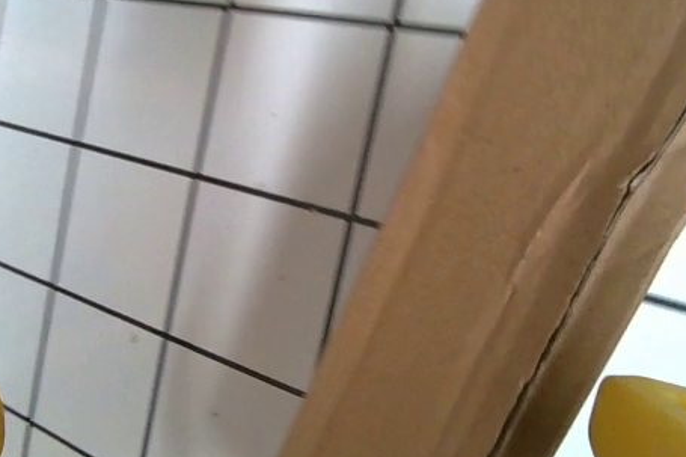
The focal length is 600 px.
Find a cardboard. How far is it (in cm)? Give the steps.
Pixel: (609, 74)
Edges: (422, 146), (664, 256)
Size in the image = √((664 − 422)² + (256 − 146)²) = 266 px
Physical size ≈ 4.9 cm
Depth = focal length × physical size ÷ size in the image = 600 × 4.9 ÷ 266 = 11.1 cm
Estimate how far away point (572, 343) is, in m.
0.111
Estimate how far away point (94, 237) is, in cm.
39.0
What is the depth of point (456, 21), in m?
0.285
